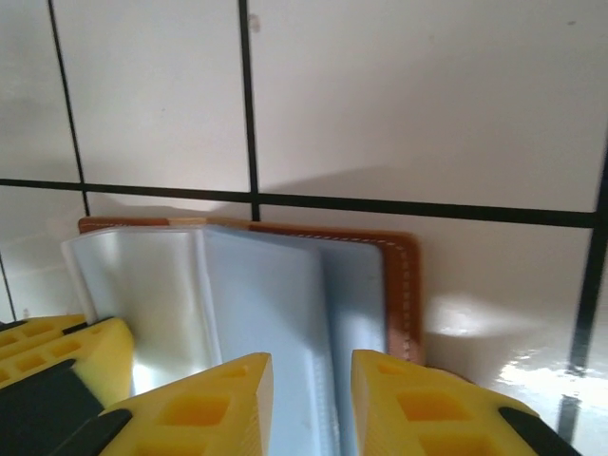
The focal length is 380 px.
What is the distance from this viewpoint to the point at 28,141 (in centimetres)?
19.1

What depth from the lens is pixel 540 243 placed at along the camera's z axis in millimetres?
95

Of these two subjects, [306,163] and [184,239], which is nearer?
[306,163]

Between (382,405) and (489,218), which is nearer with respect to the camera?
(382,405)

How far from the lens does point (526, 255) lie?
97 millimetres

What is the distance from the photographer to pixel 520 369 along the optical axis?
0.343 feet

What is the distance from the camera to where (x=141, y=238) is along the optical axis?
15.6 centimetres

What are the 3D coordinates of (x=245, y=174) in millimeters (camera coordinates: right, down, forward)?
(-20, -20, 132)

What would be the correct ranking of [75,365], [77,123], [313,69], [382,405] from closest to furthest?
[382,405], [313,69], [75,365], [77,123]

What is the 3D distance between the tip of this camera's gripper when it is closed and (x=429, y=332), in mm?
43

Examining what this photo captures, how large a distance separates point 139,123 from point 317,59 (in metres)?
0.082

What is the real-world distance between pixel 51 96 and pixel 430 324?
0.190 meters

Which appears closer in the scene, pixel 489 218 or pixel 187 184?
pixel 489 218

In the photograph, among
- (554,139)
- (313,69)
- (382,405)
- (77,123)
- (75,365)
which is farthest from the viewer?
(77,123)

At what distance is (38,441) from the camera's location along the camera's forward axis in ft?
0.399

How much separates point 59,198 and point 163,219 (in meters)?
0.074

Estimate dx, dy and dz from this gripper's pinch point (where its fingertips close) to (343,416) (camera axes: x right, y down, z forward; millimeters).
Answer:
(11, 28, 33)

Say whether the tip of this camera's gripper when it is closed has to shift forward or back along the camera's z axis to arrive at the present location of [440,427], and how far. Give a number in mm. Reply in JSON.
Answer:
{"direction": "back", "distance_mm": 35}

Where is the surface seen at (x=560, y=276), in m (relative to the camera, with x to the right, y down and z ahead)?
(0.065, 0.011, 0.095)

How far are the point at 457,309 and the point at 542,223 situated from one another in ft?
0.108

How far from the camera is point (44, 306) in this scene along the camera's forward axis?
22.5 cm

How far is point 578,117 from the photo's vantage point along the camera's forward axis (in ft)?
0.280

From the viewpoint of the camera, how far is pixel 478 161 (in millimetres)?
97

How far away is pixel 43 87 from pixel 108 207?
65mm

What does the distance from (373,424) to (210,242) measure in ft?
0.295

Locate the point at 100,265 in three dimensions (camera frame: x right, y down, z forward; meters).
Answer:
(-0.088, 0.015, 0.162)

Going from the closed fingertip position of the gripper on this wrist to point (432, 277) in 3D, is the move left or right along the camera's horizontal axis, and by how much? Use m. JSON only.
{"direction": "right", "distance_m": 0.036}
